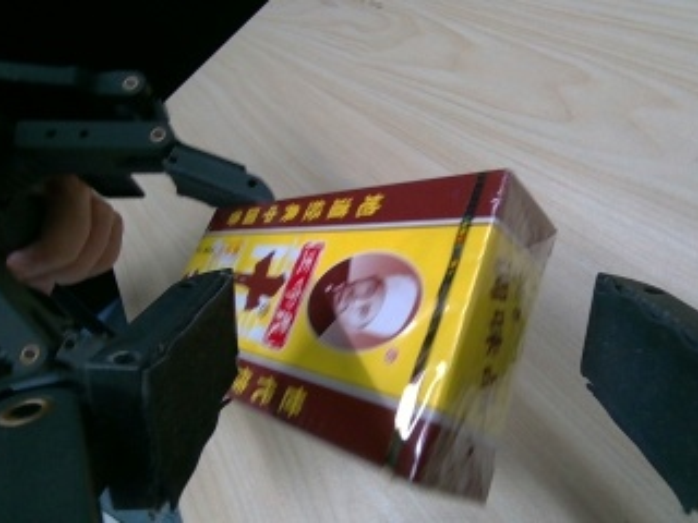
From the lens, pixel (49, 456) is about 5.5 centimeters away.
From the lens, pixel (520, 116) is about 21.5 centimeters away.
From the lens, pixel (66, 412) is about 6.2 centimeters away.
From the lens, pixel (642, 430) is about 7.6 centimeters away.
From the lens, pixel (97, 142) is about 15.9 centimeters away.
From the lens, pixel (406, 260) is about 9.9 centimeters away.
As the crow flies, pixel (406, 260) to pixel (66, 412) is 6.4 centimeters.
